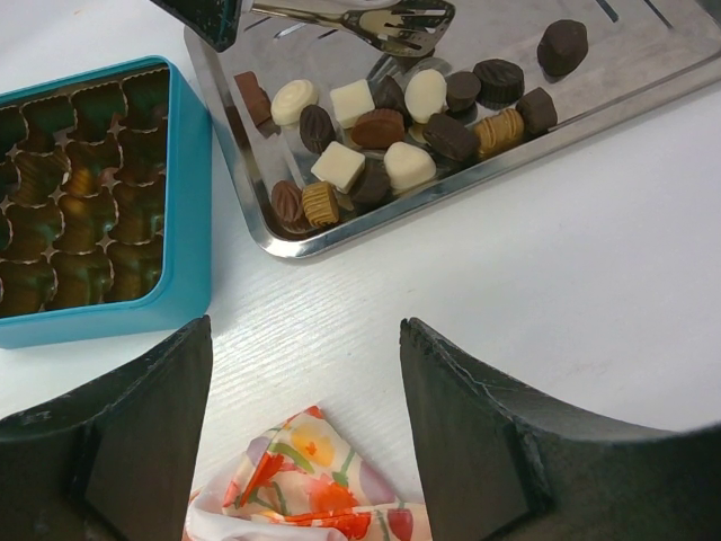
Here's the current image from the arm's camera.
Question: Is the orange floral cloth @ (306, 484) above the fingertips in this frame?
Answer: No

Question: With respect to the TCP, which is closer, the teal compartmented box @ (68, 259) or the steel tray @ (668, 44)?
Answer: The teal compartmented box

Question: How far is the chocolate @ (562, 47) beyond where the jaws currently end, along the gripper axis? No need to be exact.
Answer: 23cm

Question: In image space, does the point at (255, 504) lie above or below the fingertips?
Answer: Below

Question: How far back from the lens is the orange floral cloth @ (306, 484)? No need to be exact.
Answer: 27cm

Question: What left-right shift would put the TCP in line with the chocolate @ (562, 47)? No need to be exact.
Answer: Right 17cm

